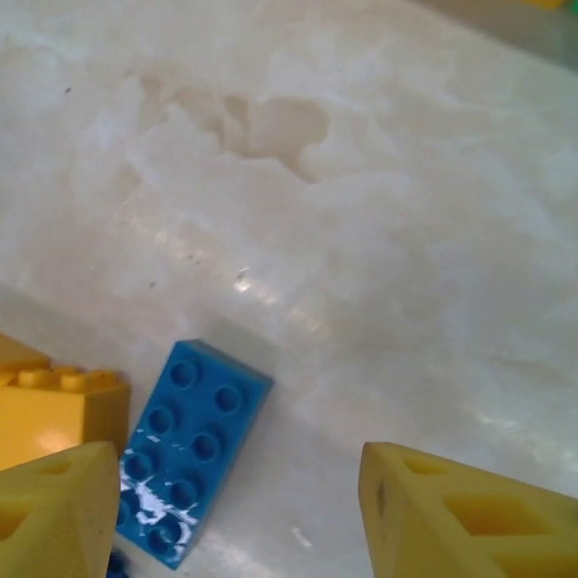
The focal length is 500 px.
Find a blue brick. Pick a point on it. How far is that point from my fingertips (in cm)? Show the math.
Where the fingertips would meet: pixel (239, 467), depth ≈ 9.3 cm
Blue brick: pixel (192, 445), depth ≈ 15.2 cm
Ahead = object depth − fingertip depth = 15.2 − 9.3 = 5.9 cm
Right of the fingertips ≈ -1.4 cm
Down from the fingertips ≈ 1.6 cm
Distance = √(ahead² + right² + down²) = √(5.9² + (-1.4)² + 1.6²) = 6.3 cm
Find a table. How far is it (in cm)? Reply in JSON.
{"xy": [402, 222], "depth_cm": 16.4}
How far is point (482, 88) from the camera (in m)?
0.161
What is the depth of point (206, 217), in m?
0.181
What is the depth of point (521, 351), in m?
0.151
